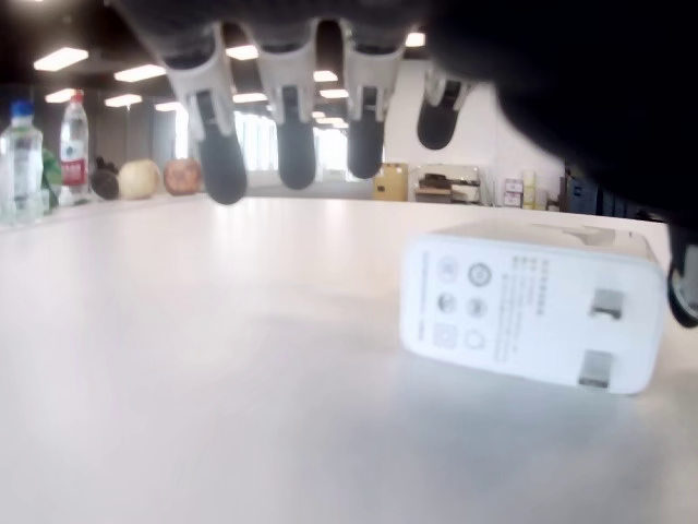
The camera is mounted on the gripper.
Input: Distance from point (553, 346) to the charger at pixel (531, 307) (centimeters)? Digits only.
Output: 1.1
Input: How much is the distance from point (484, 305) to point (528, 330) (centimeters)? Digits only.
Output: 1.2
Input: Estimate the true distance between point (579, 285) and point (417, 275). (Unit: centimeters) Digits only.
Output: 4.0
